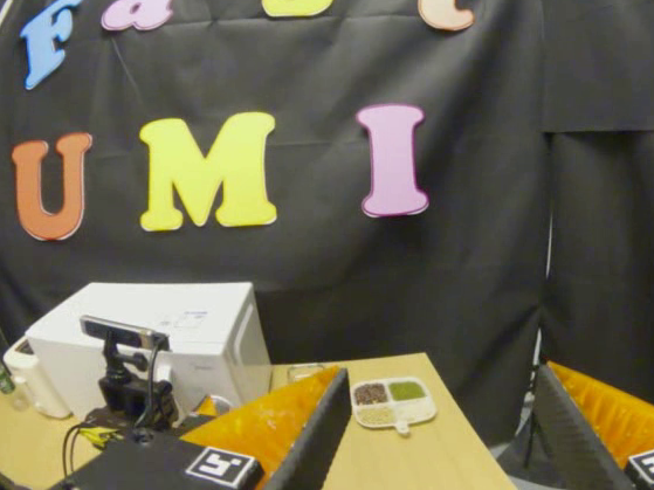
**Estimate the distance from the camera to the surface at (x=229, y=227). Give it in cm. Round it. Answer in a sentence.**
It's 95 cm away.

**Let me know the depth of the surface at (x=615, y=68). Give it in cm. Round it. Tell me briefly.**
Roughly 56 cm.

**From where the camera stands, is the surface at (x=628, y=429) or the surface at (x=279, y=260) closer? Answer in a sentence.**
I'd say the surface at (x=628, y=429).

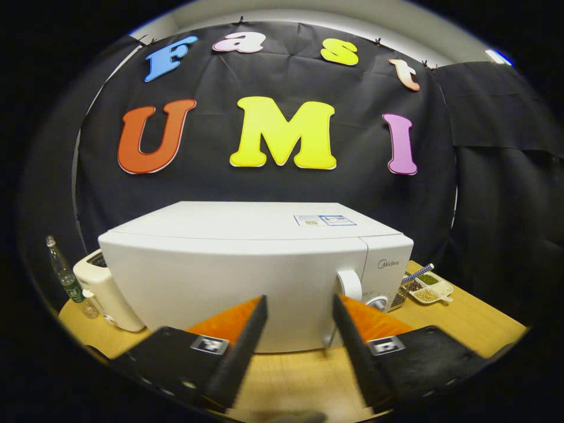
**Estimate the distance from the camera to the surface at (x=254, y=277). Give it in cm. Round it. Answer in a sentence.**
It's 17 cm away.

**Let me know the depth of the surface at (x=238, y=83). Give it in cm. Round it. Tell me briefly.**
Roughly 51 cm.

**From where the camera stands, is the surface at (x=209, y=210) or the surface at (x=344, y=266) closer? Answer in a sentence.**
I'd say the surface at (x=344, y=266).

